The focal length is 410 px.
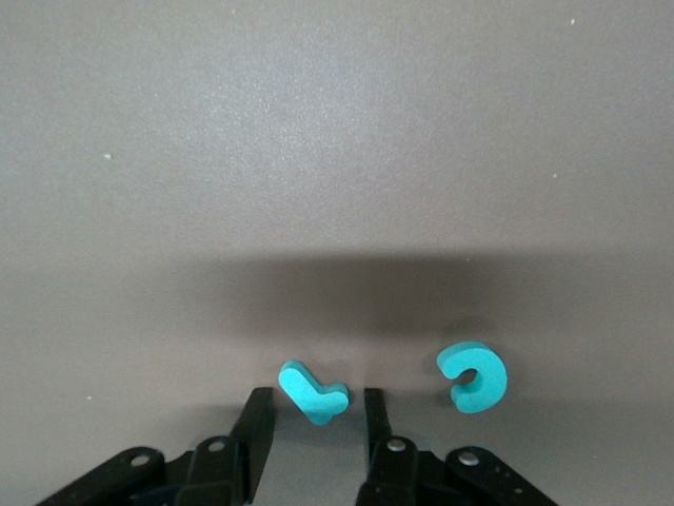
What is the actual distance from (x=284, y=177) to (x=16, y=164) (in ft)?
0.317

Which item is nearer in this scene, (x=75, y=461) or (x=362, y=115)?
(x=362, y=115)

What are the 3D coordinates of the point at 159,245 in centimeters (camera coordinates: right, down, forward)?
(-6.6, -0.5, 14.8)

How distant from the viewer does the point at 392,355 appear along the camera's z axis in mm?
152

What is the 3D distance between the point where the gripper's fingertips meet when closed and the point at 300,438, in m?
0.011

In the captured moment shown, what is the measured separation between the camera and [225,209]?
145 mm

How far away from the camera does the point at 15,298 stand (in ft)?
0.497

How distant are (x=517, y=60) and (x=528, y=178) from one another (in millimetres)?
40

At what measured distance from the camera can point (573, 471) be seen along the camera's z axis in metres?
0.157

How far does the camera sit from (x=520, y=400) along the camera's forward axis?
0.153 meters

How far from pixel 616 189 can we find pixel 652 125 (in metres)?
0.024

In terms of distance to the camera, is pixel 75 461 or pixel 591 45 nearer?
pixel 591 45

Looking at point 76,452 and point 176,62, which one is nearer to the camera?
point 176,62

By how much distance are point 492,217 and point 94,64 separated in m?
0.148

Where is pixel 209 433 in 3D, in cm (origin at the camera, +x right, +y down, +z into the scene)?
(-5.1, 6.8, 15.8)

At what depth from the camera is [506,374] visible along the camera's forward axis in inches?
5.98

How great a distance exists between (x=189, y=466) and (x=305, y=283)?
2.66 inches

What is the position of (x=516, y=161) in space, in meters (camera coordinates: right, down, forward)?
(0.061, -0.033, 0.142)

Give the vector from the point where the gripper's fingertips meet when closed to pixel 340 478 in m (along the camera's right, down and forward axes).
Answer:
(0.010, 0.025, -0.004)

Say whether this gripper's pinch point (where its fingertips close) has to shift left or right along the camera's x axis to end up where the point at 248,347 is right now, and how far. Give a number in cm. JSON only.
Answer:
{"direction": "left", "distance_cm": 2.4}

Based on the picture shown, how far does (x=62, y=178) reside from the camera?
0.145m

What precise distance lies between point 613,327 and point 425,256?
0.074 meters

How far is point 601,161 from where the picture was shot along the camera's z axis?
0.141 metres

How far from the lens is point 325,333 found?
0.151 meters

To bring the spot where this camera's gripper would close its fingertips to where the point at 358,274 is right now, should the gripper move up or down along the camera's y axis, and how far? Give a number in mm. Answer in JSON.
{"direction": "up", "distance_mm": 56}
